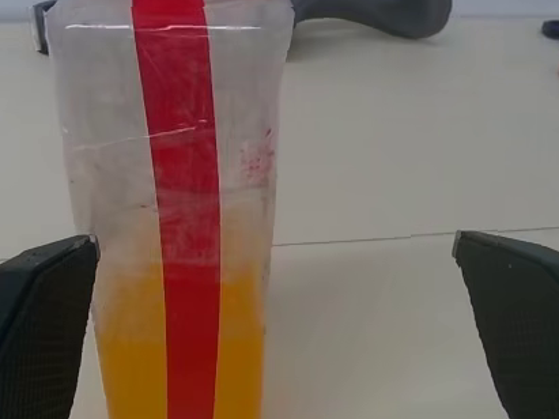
between pixel column 26, row 297 and pixel column 139, row 261 which is further from camera
Answer:
pixel column 139, row 261
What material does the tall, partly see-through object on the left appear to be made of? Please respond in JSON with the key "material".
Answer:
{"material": "plastic"}
What's the 3D distance pixel column 204, row 51 to pixel column 484, row 244 in metres?
Answer:
0.06 m
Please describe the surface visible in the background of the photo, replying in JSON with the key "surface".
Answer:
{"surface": "a plain, pale surface with a thin line running across it"}
I want to know how far the bottle near column 176, row 162 is from pixel column 26, row 297. Use metres.
Answer:
0.04 m
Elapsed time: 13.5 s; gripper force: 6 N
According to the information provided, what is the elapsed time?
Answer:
The elapsed time is 13.5 s.
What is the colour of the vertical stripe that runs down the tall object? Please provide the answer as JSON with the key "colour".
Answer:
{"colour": "red"}
